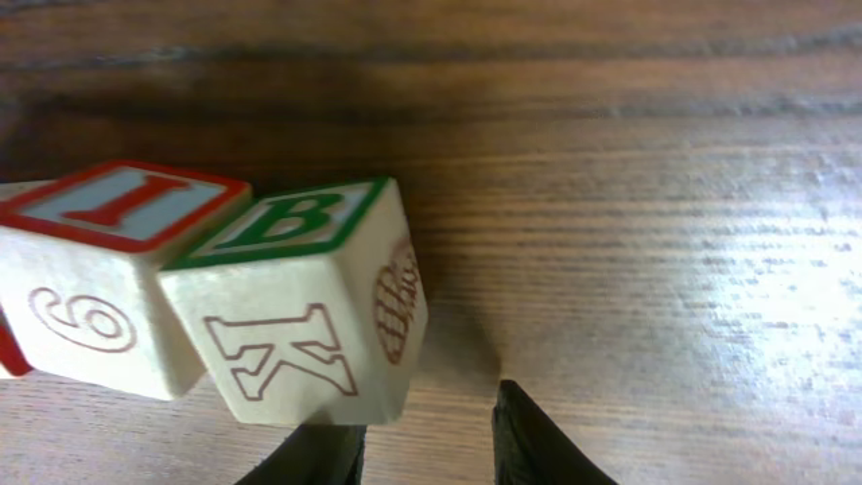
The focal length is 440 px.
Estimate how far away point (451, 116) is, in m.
0.07
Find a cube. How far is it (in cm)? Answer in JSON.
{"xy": [294, 290], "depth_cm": 5.7}
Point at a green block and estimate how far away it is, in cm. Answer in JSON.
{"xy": [298, 222], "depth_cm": 6.7}
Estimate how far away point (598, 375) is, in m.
0.09
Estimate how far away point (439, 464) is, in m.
0.12
